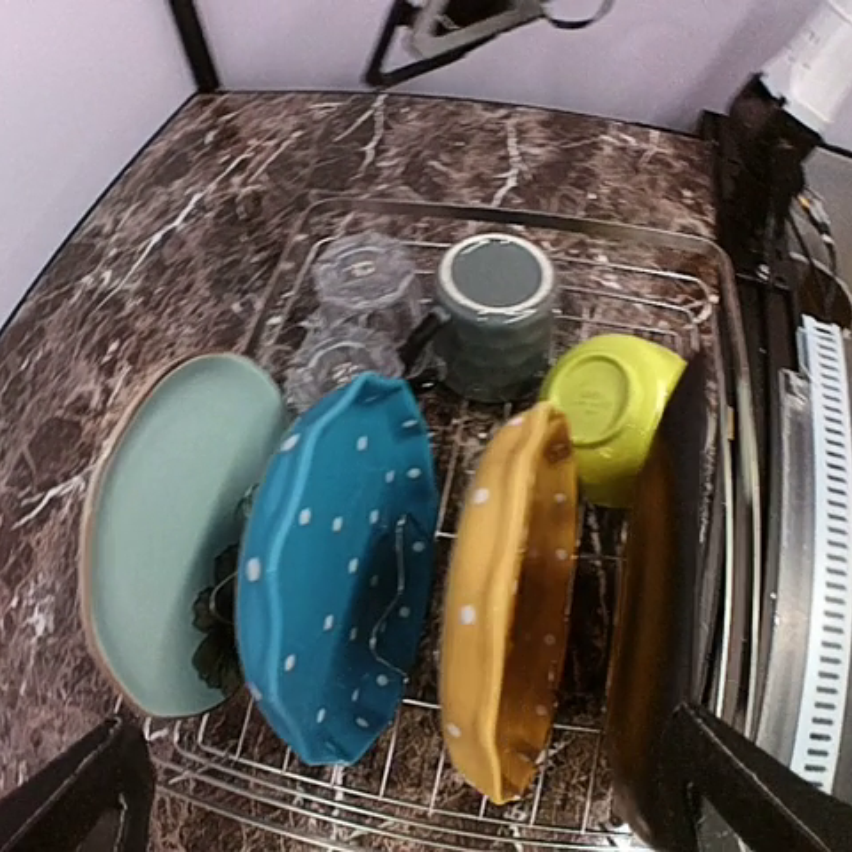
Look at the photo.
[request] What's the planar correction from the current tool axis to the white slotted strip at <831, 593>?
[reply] Right by 310 millimetres / down by 162 millimetres
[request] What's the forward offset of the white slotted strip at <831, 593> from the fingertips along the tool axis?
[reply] About 208 millimetres
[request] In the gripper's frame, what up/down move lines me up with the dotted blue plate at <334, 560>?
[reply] Down by 88 millimetres
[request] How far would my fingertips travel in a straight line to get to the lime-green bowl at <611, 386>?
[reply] About 283 millimetres
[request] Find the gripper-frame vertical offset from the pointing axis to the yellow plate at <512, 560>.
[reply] Down by 36 millimetres
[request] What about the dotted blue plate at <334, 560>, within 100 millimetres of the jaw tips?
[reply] No
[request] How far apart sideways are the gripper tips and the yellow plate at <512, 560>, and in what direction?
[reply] Right by 37 millimetres
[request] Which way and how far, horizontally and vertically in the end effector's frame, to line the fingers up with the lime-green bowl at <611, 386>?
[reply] Right by 122 millimetres / down by 27 millimetres
